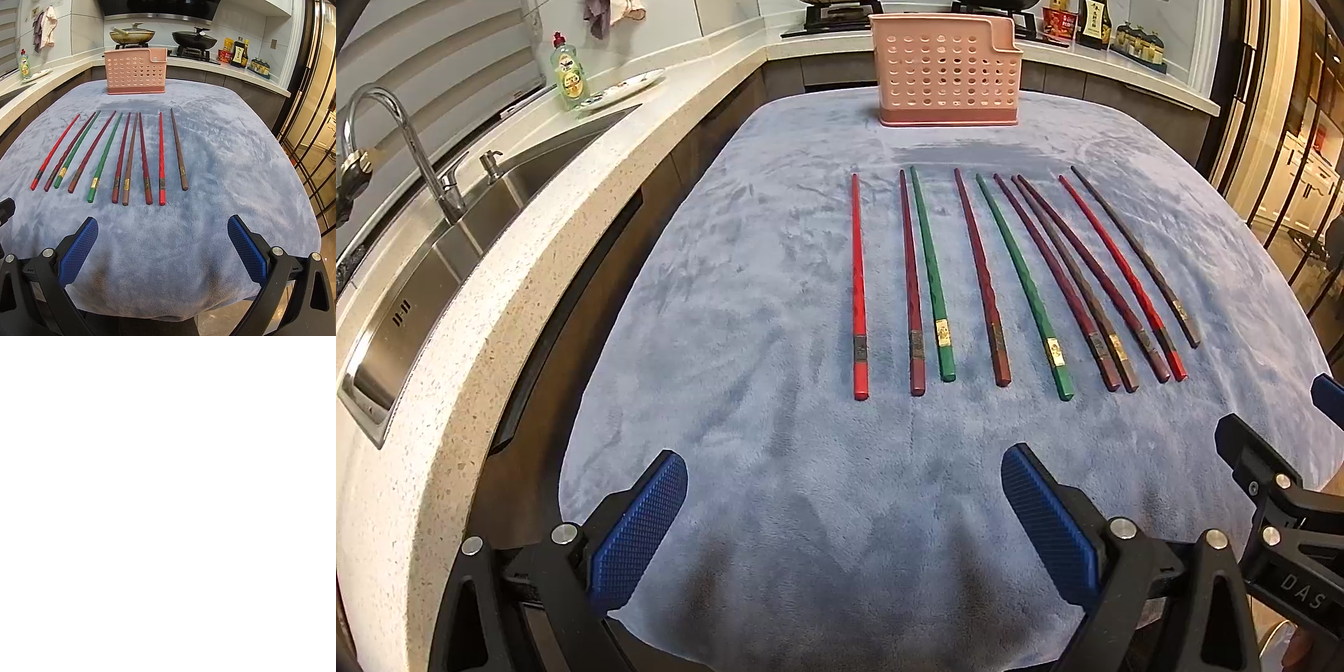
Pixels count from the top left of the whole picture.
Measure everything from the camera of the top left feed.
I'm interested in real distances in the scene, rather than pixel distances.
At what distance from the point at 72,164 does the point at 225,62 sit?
1348 mm

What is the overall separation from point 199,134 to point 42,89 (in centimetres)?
55.1

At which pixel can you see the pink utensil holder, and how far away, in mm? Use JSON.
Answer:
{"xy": [136, 71], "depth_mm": 403}

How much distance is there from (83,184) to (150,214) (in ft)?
0.356

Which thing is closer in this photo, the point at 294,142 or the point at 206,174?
the point at 206,174

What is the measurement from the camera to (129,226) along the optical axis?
0.566ft

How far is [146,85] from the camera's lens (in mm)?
439

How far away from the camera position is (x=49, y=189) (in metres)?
0.193

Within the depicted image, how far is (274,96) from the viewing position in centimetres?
85.4

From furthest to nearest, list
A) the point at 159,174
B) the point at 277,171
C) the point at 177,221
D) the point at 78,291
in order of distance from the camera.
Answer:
the point at 277,171 > the point at 159,174 > the point at 177,221 > the point at 78,291

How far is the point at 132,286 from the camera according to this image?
125 mm

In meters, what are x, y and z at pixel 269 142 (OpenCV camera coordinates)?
(0.247, -0.064, 0.330)

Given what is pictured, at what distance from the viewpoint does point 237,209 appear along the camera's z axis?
199 millimetres

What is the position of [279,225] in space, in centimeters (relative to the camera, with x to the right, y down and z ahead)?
(16.4, 8.1, 18.2)

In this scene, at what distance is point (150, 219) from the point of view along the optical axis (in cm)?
18.1

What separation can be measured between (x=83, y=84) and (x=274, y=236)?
2.571ft

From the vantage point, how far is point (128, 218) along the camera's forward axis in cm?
17.9

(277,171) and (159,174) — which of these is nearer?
(159,174)

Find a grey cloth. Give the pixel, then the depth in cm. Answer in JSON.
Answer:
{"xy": [214, 160], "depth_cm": 25.9}
